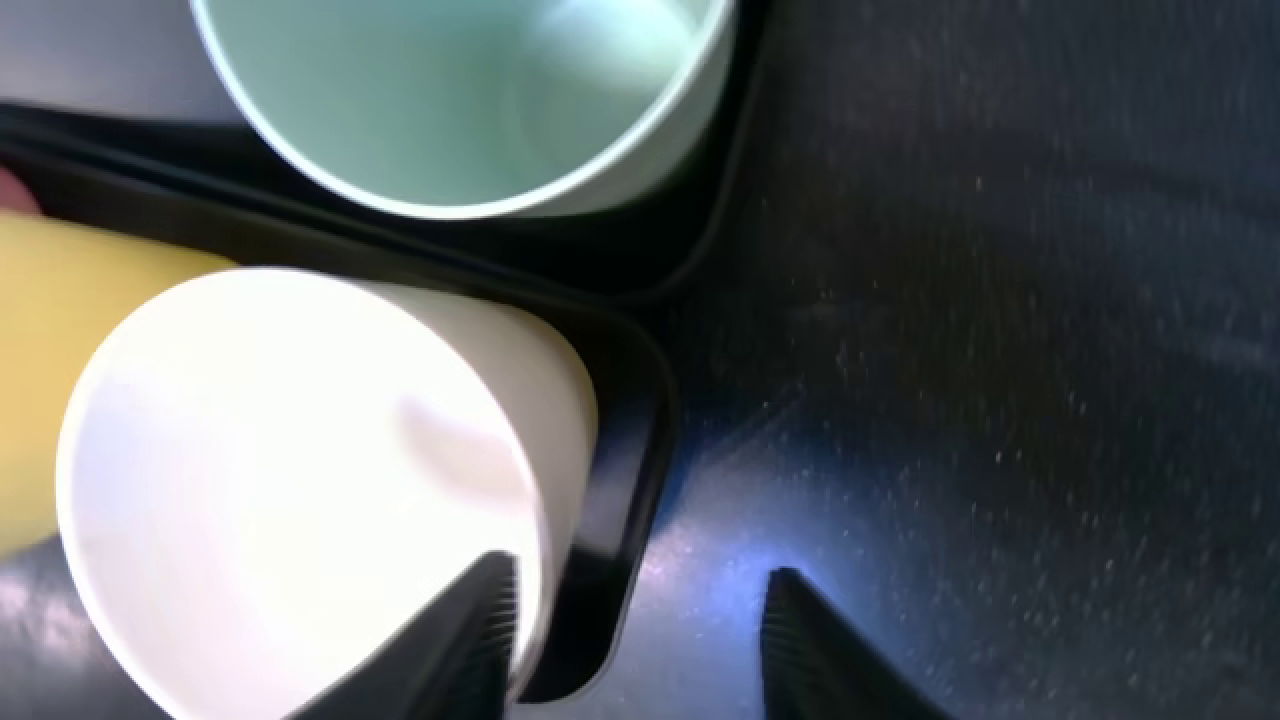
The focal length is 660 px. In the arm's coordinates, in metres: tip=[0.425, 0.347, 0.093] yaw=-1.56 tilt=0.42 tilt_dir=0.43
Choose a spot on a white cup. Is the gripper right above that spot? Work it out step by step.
White cup: pixel (251, 531)
Spot straight below the gripper: (690, 472)
Error right in the image ≈ -0.063 m
Error up in the image ≈ 0.006 m (measured parallel to the ground, though from here the point appears below the landing spot)
Image right, in the arm's axes = (cos(yaw), sin(yaw)) = (cos(-1.56), sin(-1.56)) = (0.011, -1.000)
Image up, in the arm's axes = (-sin(yaw), cos(yaw)) = (1.000, 0.011)
Move = error right * image right + error up * image up = -0.063 * (0.011, -1.000) + 0.006 * (1.000, 0.011) = (0.005, 0.063) m
Target = tip + move = (0.425, 0.347) + (0.005, 0.063) = (0.430, 0.410) m
Distance to move = sqrt(0.005^2 + 0.063^2) = 0.063 m
Lined up (within 0.02 m)? 0.063 >= 0.02, so no
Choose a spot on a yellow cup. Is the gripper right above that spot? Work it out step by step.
Yellow cup: pixel (83, 273)
Spot straight below the gripper: (690, 472)
Error right in the image ≈ -0.128 m
Error up in the image ≈ 0.047 m
Image right, in the arm's axes = (cos(yaw), sin(yaw)) = (cos(-1.56), sin(-1.56)) = (0.011, -1.000)
Image up, in the arm's axes = (-sin(yaw), cos(yaw)) = (1.000, 0.011)
Move = error right * image right + error up * image up = -0.128 * (0.011, -1.000) + 0.047 * (1.000, 0.011) = (0.046, 0.129) m
Target = tip + move = (0.425, 0.347) + (0.046, 0.129) = (0.471, 0.476) m
Distance to move = sqrt(0.046^2 + 0.129^2) = 0.137 m
Lined up (within 0.02 m)? 0.137 >= 0.02, so no
